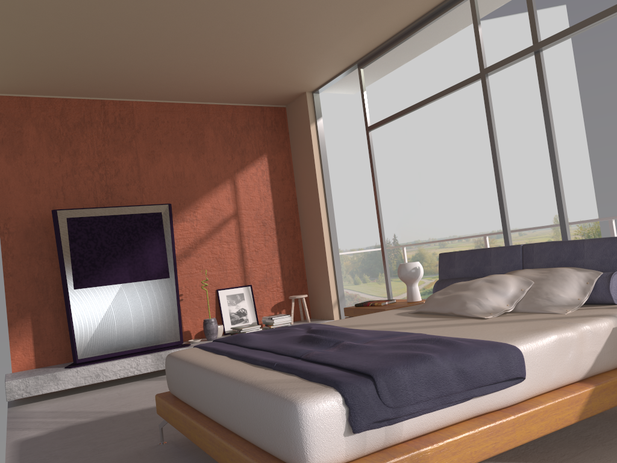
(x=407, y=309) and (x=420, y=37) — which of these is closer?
(x=407, y=309)

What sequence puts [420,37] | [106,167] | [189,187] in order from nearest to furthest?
[420,37] < [106,167] < [189,187]

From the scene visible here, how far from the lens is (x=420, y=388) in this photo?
1.97 metres

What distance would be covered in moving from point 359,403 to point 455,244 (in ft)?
71.4

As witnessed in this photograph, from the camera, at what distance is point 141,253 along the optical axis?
5.71 metres

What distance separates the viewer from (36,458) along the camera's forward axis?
11.0 feet

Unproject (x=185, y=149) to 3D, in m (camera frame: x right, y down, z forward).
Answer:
(-1.50, -1.00, 6.52)

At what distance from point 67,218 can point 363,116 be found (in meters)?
19.5

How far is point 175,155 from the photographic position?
21.2 ft

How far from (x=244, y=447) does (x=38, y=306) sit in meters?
4.27

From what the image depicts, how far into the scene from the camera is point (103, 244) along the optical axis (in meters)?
5.55

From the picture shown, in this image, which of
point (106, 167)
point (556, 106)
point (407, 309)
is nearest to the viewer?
point (407, 309)

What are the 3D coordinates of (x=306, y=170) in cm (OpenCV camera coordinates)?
(-3, -78, 691)

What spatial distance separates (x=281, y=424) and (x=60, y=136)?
16.6ft

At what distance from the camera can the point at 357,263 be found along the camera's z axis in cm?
2349

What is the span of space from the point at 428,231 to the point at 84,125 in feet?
61.3

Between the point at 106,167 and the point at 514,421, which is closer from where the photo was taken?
the point at 514,421

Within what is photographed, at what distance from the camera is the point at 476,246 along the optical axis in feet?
74.1

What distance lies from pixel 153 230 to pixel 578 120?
21.2 meters

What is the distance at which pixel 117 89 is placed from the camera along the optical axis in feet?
19.3

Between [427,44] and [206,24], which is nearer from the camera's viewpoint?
[206,24]

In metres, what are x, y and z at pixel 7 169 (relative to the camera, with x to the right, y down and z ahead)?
(-3.14, -0.65, 5.57)

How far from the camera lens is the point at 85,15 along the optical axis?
4226 mm
